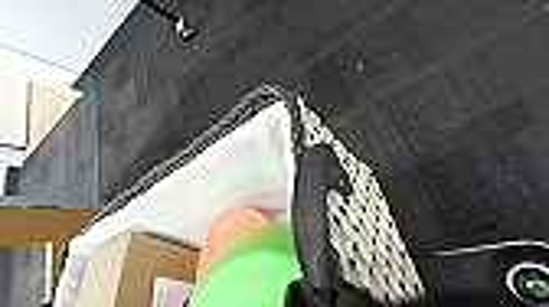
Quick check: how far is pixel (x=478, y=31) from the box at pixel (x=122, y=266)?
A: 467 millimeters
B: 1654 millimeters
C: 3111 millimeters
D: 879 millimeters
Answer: D
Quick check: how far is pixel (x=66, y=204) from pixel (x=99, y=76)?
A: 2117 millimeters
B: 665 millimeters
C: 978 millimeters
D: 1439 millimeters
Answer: C
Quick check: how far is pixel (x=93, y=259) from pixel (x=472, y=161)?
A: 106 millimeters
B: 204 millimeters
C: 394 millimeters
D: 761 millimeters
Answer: D
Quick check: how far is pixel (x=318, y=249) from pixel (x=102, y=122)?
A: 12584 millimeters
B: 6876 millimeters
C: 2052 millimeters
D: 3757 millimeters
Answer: C
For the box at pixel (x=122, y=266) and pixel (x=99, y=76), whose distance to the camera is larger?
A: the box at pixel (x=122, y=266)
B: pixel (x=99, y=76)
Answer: B
